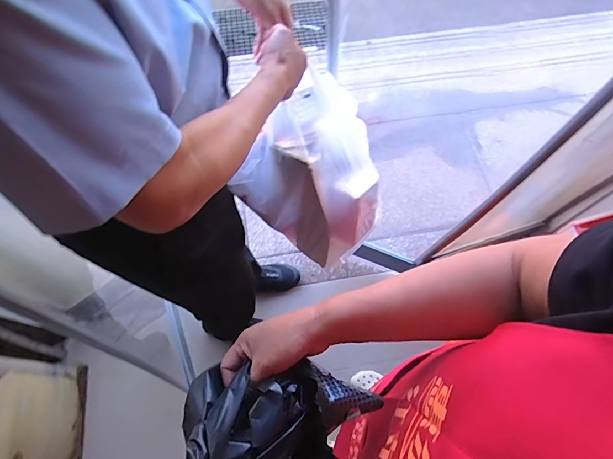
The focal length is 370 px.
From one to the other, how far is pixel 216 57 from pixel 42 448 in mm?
1329

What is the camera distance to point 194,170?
13.58 inches

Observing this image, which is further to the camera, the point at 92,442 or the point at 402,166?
the point at 402,166

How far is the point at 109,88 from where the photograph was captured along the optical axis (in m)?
0.242

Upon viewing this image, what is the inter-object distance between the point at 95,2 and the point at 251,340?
32.4 cm

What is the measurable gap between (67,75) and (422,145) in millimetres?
1782

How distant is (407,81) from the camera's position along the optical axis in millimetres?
1927

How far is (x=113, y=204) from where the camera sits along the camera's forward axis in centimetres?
27.6

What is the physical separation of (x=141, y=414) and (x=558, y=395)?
5.343 ft

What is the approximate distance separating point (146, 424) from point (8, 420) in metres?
0.526

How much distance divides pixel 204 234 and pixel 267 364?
1.222 ft

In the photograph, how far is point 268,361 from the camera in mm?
392

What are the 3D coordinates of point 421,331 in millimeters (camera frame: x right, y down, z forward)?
(121, 107, 394)

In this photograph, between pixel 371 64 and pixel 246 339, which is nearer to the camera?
pixel 246 339

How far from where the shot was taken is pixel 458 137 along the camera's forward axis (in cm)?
189.8

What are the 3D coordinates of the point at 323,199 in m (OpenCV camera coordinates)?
(0.035, -0.059, 0.747)

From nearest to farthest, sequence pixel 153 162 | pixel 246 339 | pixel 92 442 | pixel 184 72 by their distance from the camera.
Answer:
1. pixel 153 162
2. pixel 184 72
3. pixel 246 339
4. pixel 92 442

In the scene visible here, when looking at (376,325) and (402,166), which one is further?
(402,166)

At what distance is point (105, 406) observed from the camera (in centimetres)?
140.8

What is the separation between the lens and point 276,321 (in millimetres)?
404

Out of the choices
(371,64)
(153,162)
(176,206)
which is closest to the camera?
(153,162)

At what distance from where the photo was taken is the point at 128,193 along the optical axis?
0.286 metres

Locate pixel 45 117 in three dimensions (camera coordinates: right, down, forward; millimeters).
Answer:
(-153, -66, 220)
